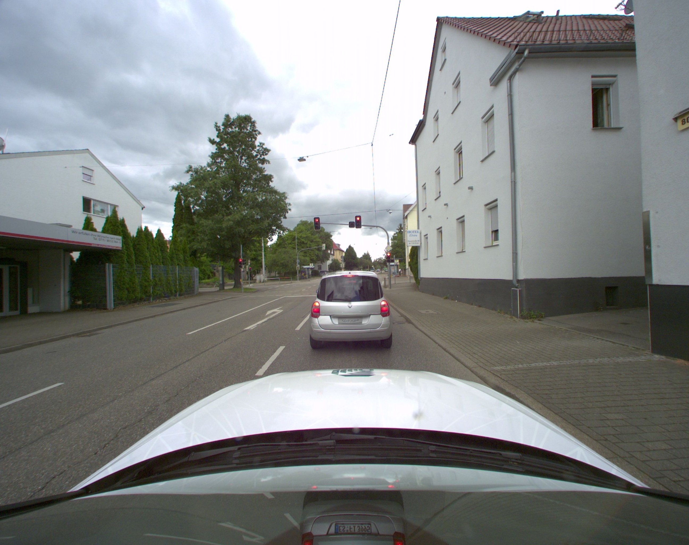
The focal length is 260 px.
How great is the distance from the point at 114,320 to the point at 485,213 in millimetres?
13945

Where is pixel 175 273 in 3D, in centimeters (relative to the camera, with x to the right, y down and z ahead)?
(-1135, 15, 1681)

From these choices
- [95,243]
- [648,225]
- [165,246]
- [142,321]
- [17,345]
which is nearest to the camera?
[648,225]

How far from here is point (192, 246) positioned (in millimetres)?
21537

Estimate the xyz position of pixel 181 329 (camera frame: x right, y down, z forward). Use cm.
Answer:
(-503, 174, 775)

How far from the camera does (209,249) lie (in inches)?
883

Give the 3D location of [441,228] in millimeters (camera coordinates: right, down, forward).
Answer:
(4563, -2051, 12721)

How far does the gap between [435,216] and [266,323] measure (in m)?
9.91

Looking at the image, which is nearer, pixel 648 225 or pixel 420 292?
pixel 648 225

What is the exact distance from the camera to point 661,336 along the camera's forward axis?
151 inches

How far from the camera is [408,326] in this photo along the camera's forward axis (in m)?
7.04

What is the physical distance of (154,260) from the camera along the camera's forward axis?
588 inches

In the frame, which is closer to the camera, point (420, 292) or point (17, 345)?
point (17, 345)

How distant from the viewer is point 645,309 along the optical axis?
13.3 feet

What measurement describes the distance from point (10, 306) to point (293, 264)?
127 ft

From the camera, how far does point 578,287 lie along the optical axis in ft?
22.9

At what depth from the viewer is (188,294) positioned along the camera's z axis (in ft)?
63.8

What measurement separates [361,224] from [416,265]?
657 centimetres

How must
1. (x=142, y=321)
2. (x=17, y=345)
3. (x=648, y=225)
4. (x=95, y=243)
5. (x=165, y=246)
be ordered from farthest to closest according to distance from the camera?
(x=165, y=246) → (x=95, y=243) → (x=142, y=321) → (x=17, y=345) → (x=648, y=225)

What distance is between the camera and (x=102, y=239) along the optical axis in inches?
442

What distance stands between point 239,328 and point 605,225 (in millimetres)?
10456

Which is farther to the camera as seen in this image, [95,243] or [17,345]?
[95,243]

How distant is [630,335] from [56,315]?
18558 millimetres
